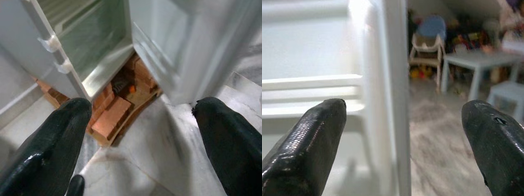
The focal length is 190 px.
Of the two, point (428, 183) and point (487, 183), which is closest to the camera?
A) point (428, 183)
B) point (487, 183)
B
Which has the lower depth value, point (458, 192) or point (473, 127)?
A) point (458, 192)
B) point (473, 127)
B
How far away does point (465, 117) sit from the point where this was shot?
A) 7.9 inches
B) 4.2 inches
B
What's the length of the vector from point (515, 132) to point (487, 183)?
A) 0.6 inches
B) 0.3 inches
C) 1.9 inches
D) 1.1 inches
D
Along the viewing direction, how far away is point (515, 132)?
A) 2.7 inches
B) 1.4 inches
A
